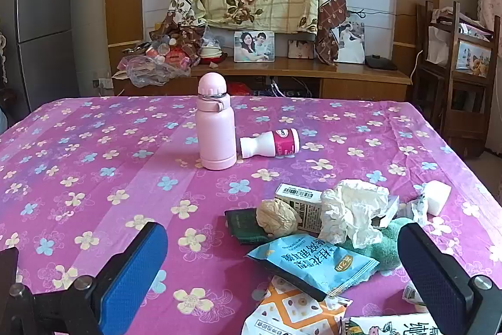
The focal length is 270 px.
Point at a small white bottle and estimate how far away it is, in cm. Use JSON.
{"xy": [272, 143], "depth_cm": 50.0}
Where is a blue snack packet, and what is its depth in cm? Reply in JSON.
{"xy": [314, 265], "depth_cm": 25.4}
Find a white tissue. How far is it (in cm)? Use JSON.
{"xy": [351, 205], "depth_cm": 29.5}
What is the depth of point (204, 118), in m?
0.43
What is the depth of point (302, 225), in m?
0.35
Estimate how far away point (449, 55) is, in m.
1.24
